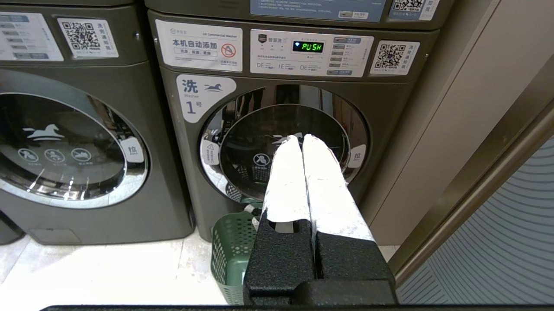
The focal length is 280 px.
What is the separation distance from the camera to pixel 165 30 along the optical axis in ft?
2.03

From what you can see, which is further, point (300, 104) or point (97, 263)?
point (97, 263)

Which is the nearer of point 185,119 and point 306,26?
point 306,26

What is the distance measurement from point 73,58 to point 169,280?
35.26 inches

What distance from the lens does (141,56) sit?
0.70m

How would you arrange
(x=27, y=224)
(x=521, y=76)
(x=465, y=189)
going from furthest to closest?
(x=27, y=224)
(x=521, y=76)
(x=465, y=189)

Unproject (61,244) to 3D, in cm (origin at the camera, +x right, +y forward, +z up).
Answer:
(-93.4, 120.8, -38.2)

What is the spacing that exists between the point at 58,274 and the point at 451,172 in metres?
1.57

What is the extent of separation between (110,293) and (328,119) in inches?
42.40

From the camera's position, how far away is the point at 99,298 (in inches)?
42.94

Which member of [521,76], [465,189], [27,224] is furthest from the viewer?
[27,224]

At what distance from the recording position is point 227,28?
24.07 inches

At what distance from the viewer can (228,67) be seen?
67.8cm

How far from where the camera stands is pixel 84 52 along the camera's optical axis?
65.1 centimetres

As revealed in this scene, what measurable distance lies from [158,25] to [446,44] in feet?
2.25

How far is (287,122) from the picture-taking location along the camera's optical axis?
0.82 m

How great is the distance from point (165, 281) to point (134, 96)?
2.605ft

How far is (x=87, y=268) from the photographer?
117.2cm

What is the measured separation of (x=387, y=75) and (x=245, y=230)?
764mm

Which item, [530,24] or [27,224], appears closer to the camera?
[530,24]

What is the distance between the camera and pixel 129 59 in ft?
2.24

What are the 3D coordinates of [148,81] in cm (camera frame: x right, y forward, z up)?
(-34.3, 74.4, 19.6)

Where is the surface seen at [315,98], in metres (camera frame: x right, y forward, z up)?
(0.099, 0.759, 0.155)
